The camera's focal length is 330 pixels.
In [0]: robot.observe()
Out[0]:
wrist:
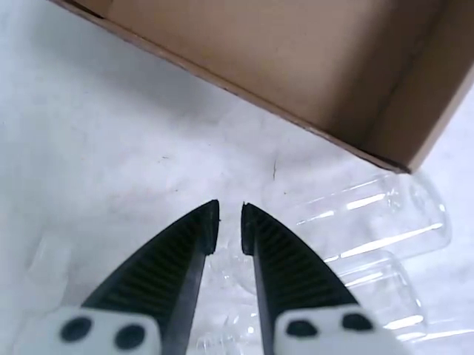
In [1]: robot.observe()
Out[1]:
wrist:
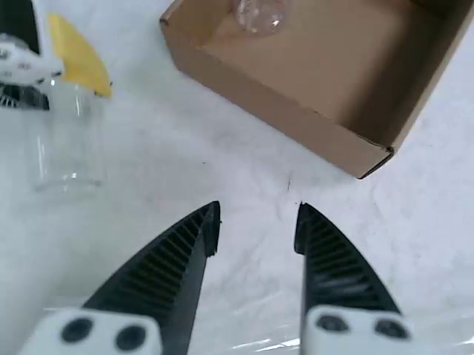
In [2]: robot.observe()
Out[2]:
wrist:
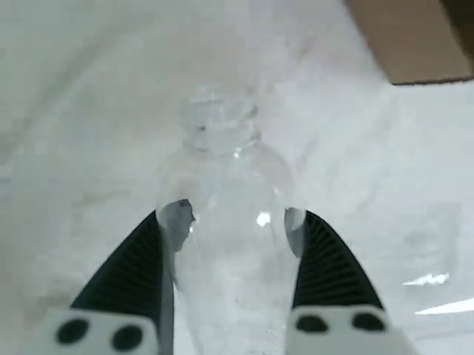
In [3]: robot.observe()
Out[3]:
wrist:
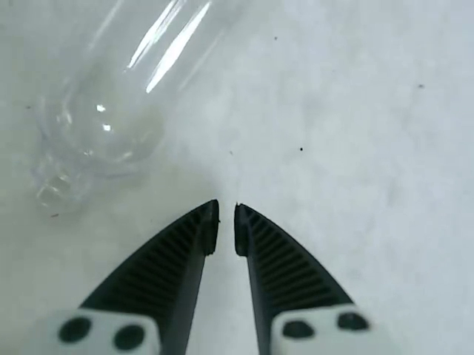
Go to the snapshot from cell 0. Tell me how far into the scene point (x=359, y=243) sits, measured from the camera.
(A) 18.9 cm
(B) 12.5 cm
A
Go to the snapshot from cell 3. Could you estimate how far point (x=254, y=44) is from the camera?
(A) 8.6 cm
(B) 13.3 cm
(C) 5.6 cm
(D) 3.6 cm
B
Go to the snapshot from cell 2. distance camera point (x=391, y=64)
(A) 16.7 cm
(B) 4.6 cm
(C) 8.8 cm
A
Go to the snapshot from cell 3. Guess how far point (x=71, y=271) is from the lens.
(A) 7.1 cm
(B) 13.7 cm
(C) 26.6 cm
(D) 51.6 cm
B
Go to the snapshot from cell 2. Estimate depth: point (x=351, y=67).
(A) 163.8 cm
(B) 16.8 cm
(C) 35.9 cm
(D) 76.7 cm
B
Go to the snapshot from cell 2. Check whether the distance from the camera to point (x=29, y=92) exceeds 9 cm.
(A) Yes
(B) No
A
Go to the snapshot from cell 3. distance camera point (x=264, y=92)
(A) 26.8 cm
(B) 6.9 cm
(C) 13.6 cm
C
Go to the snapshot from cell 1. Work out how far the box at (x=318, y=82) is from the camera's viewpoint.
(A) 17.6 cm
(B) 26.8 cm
B
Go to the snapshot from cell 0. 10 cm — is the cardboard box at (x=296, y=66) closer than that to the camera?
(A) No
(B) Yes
A
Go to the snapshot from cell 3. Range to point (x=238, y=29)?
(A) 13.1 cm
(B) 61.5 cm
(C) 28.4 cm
A
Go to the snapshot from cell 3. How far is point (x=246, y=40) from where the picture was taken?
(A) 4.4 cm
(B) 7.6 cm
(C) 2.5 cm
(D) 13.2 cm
D
